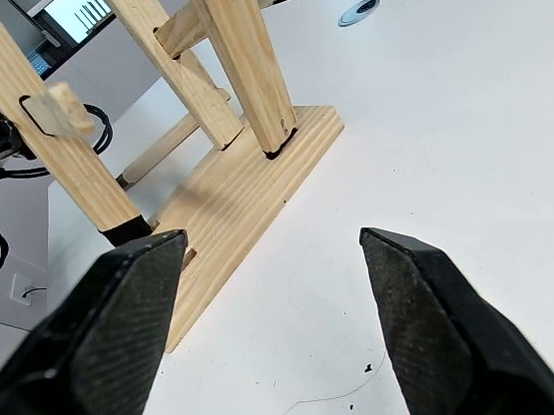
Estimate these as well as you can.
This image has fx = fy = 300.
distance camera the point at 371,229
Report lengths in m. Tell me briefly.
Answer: Roughly 0.101 metres from the viewpoint.
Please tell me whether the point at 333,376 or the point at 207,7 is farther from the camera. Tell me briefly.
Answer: The point at 207,7, by depth.
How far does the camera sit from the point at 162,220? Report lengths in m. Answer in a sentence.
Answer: That's 0.314 metres.
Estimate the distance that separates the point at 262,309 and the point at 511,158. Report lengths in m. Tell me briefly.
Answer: About 0.178 metres.
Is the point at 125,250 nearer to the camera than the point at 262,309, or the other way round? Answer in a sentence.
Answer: It looks like the point at 125,250 is nearer.
